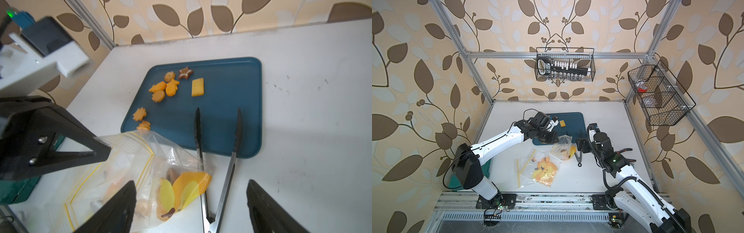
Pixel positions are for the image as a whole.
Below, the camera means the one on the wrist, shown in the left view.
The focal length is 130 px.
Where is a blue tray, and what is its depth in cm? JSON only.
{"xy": [232, 96], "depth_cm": 33.9}
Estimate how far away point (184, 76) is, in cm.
42.3
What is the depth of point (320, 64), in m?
0.313
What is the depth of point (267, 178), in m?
0.237
